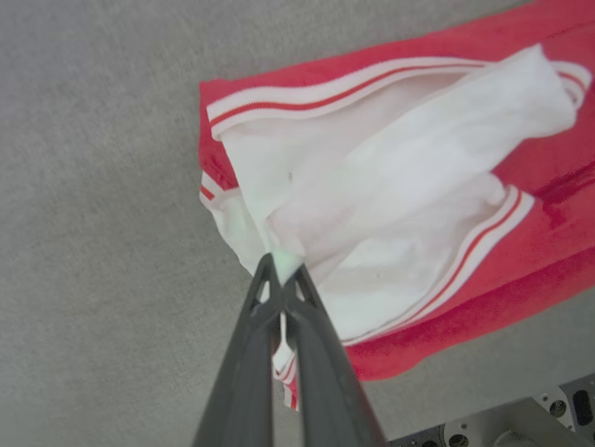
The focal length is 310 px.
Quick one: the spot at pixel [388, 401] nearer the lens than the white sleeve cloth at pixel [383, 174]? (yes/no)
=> No
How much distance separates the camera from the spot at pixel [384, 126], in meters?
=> 0.158
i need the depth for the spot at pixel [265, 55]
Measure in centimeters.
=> 17.0
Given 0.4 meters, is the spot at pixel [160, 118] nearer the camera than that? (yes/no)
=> Yes
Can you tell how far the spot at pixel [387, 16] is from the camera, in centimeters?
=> 16.8
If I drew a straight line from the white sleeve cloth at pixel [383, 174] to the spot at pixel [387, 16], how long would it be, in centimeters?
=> 9.3
